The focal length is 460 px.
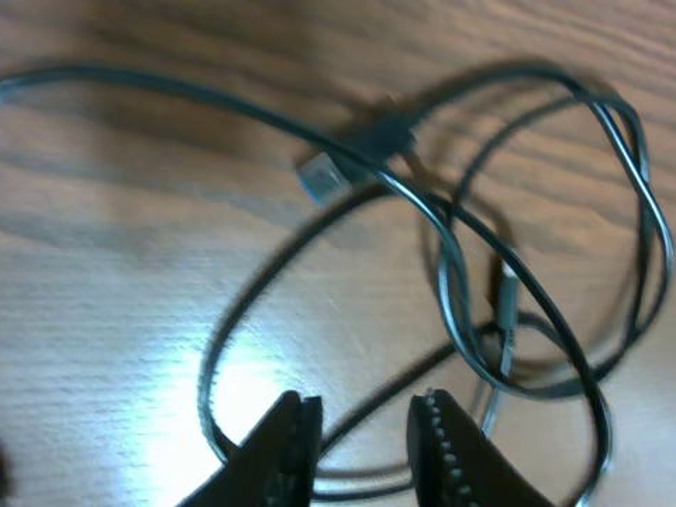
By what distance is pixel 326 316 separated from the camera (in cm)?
16.6

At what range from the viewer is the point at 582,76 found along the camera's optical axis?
0.575 ft

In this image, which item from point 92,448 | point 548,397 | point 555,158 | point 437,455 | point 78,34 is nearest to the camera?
point 437,455

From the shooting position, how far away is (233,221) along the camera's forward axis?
0.488ft

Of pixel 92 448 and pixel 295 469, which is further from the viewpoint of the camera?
pixel 92 448

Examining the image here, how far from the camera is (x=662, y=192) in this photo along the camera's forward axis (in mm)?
203

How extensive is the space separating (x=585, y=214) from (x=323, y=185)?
0.120 meters

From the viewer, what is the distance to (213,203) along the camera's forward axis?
5.73 inches

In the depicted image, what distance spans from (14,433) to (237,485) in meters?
0.123

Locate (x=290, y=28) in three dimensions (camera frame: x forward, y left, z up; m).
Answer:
(0.140, 0.014, 0.068)

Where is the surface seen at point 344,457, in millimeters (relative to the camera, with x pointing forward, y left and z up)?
(184, -3, -82)

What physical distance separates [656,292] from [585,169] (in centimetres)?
8.4

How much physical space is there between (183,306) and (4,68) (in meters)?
0.079

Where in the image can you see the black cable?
(397, 182)

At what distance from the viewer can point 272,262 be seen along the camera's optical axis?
156mm

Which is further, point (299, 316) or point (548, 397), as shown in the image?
point (548, 397)

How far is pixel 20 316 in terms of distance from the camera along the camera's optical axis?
13.7cm

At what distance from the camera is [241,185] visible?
0.147 meters
